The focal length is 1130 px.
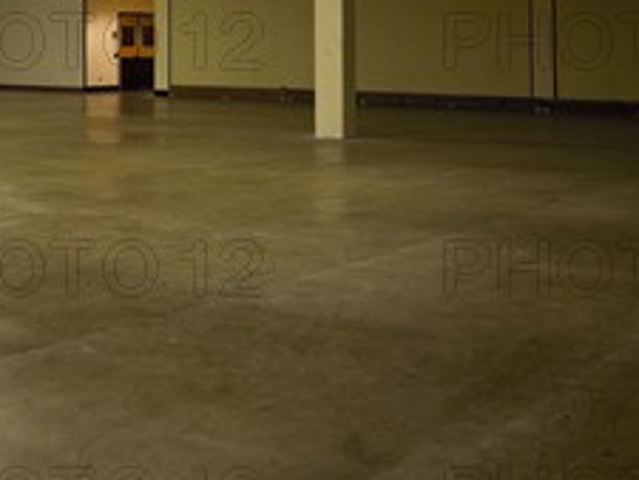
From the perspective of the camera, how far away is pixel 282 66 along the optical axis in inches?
872

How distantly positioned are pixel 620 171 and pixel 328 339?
7.25 meters

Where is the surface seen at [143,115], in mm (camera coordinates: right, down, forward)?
(-2922, -2071, 18565)

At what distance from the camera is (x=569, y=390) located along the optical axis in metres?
4.42

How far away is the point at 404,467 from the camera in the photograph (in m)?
3.56

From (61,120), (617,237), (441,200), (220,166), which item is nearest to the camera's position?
(617,237)

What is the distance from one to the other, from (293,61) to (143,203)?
44.7ft

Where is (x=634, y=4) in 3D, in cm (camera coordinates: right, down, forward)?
(505, -385, 1892)

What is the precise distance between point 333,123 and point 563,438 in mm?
10805

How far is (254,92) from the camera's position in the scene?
22.6m

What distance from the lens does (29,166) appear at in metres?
11.1

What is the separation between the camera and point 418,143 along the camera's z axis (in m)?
14.2

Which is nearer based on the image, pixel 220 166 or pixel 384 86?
pixel 220 166

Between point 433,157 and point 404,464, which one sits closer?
point 404,464

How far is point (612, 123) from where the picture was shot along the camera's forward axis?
17.9 m

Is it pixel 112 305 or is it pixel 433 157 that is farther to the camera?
pixel 433 157

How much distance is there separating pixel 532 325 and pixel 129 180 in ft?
18.2

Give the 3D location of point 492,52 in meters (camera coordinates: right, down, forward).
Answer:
(3.00, -3.31, 20.25)

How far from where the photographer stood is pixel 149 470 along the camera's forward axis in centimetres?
342

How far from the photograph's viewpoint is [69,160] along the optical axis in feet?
38.3

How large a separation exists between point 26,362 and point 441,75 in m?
17.1

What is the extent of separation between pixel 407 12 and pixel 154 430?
705 inches

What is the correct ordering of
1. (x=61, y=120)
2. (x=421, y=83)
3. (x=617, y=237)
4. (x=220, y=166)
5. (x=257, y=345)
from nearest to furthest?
(x=257, y=345), (x=617, y=237), (x=220, y=166), (x=61, y=120), (x=421, y=83)
